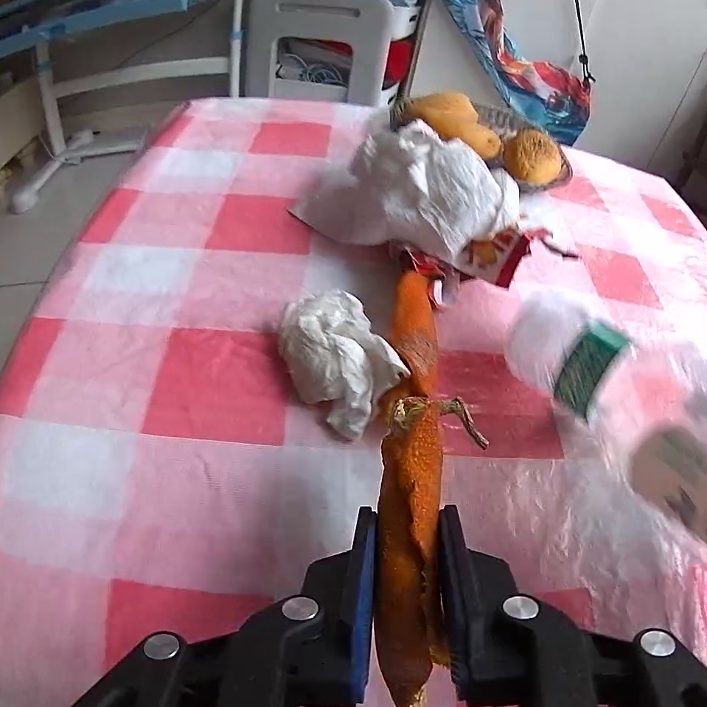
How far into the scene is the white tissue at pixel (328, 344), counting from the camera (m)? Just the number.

0.168

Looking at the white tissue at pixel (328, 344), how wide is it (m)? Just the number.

0.037

